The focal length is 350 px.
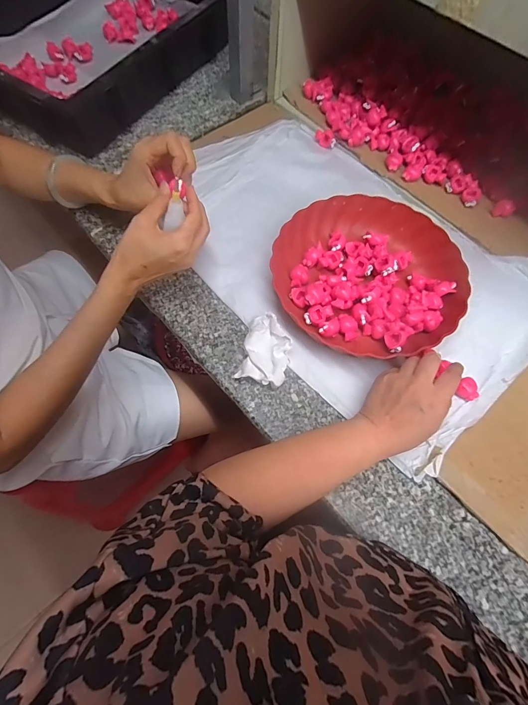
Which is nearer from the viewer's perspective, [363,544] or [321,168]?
[363,544]

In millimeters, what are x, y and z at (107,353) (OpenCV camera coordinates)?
(-278, 2, 613)

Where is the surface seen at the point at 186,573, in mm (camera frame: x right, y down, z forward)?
(-47, 132, 207)

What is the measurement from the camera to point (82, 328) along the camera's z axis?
1.266ft

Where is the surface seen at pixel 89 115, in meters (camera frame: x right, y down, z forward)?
(-0.258, -0.351, 0.511)

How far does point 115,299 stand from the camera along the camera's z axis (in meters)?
0.389

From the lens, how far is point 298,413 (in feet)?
1.369

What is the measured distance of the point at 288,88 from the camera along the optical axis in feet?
2.085

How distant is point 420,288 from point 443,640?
0.385m

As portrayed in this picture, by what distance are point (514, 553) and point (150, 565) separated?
1.242ft

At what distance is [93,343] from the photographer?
0.397 metres

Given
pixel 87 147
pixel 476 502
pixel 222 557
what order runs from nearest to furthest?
pixel 222 557, pixel 476 502, pixel 87 147

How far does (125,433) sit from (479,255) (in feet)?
1.982

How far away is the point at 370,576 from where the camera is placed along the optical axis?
24.9 centimetres

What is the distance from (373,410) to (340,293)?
0.504 ft

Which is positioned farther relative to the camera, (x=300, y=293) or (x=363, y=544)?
(x=300, y=293)

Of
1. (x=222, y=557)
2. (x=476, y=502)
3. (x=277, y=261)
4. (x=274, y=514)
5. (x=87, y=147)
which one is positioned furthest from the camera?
(x=87, y=147)

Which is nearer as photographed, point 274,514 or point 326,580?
point 326,580

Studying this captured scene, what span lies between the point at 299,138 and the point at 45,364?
0.528m

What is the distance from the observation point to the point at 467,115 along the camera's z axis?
24.98 inches

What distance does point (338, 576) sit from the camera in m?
0.239

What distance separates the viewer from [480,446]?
15.66 inches

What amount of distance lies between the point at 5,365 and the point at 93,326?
151 mm
